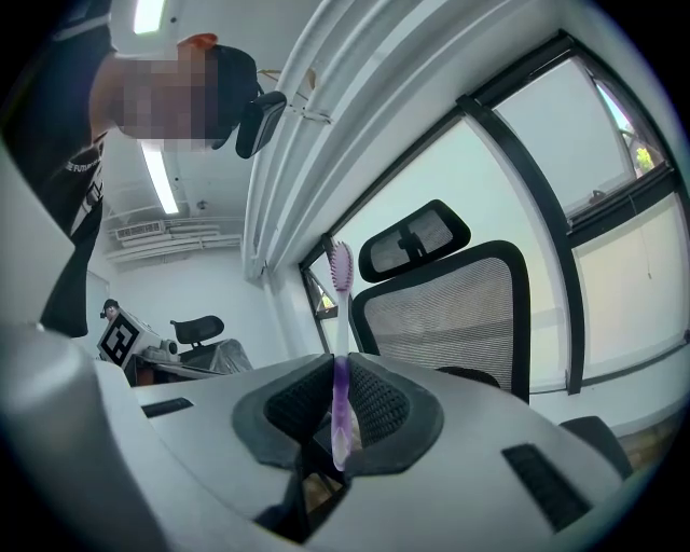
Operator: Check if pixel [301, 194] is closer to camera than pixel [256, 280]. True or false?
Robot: true
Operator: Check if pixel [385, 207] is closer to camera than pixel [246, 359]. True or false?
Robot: false
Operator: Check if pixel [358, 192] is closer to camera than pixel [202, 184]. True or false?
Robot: true
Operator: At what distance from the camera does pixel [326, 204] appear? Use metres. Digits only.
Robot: 1.30
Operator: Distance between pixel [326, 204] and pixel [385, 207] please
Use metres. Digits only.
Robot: 0.49
